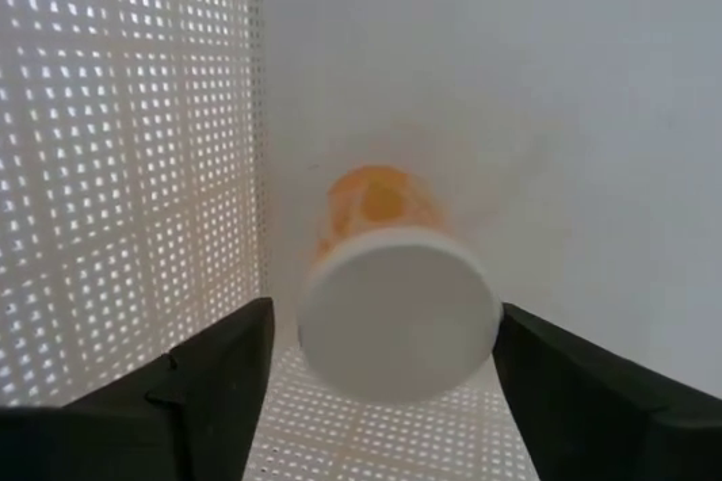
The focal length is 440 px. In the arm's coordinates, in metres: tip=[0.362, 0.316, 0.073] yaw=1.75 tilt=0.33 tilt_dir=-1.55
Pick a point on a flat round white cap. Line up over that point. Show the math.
Flat round white cap: at (396, 310)
Going straight down, the gripper lands at: (390, 324)
Offset right in the picture ≈ 0.004 m
Offset up in the picture ≈ 0.010 m
Picture right, in the arm's axes = (cos(yaw), sin(yaw)) = (cos(1.75), sin(1.75)) = (-0.178, 0.984)
Picture up, in the arm's axes = (-sin(yaw), cos(yaw)) = (-0.984, -0.178)
Move = offset right × picture right + offset up × picture up = 0.004 × (-0.178, 0.984) + 0.010 × (-0.984, -0.178) = (-0.011, 0.002) m
New position = tip + move = (0.362, 0.316) + (-0.011, 0.002) = (0.351, 0.318) m
Distance to move = √((-0.011)² + 0.002²) = 0.011 m
Lined up before moving (within 0.02 m)? 0.011 < 0.02, so yes
